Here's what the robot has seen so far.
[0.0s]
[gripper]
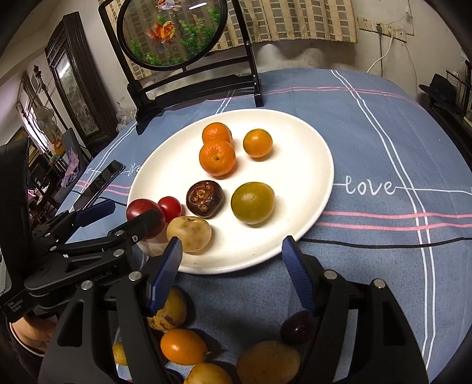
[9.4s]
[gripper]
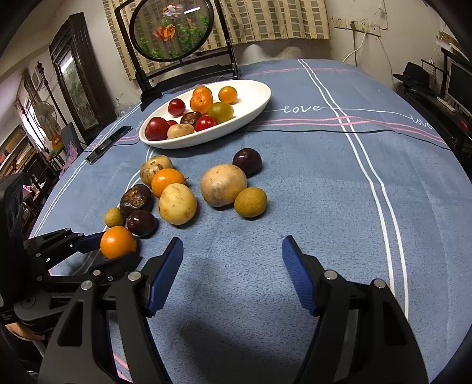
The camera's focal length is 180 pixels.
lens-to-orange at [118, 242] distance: 14.0 centimetres
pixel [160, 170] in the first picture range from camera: 26.4 centimetres
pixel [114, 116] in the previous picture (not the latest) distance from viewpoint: 122.5 centimetres
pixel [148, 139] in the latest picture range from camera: 24.9 centimetres
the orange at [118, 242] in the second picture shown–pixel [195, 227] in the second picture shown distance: 7.7 centimetres
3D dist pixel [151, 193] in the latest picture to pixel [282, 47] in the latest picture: 115.9 centimetres
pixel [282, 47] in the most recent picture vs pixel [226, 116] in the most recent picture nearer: pixel [226, 116] in the most recent picture
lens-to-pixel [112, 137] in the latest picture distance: 41.5 centimetres
